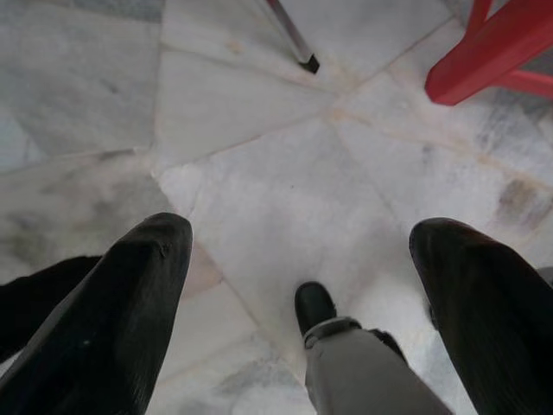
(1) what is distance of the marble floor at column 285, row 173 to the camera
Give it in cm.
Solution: about 64.8cm
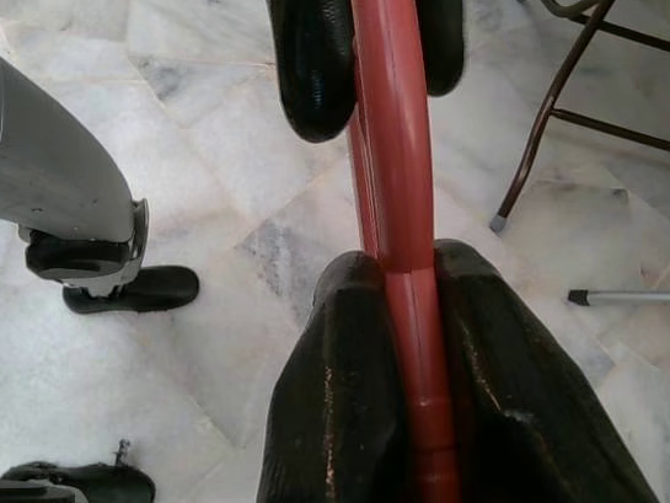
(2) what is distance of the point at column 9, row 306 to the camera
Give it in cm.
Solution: about 72.6cm
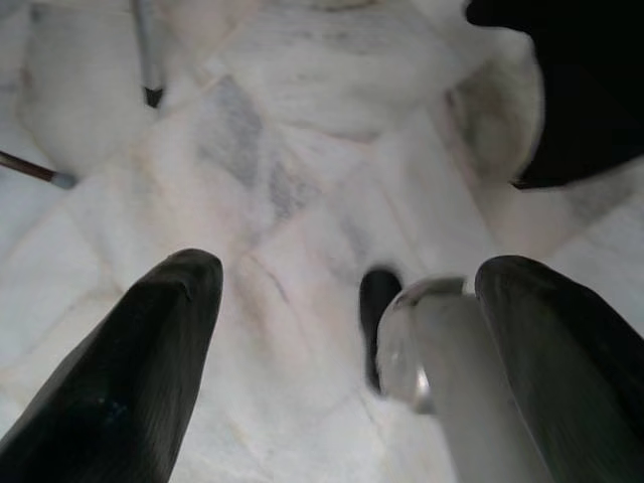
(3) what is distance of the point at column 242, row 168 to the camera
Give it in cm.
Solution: about 66.6cm
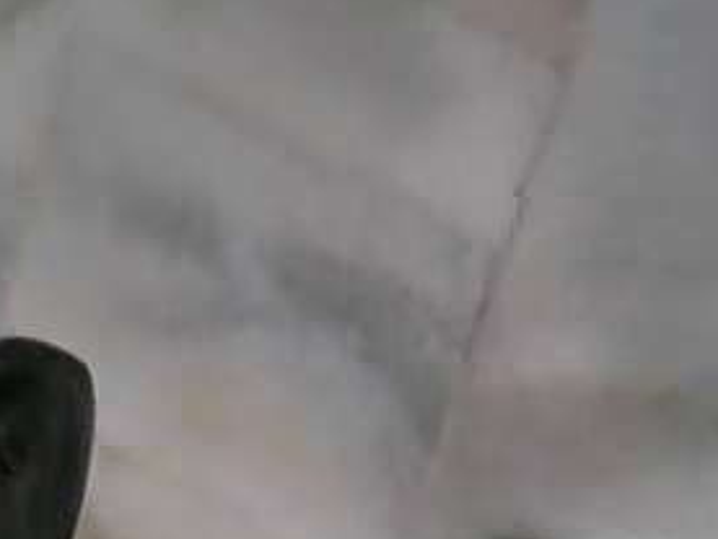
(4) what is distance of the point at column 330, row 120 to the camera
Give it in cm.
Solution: about 63.4cm
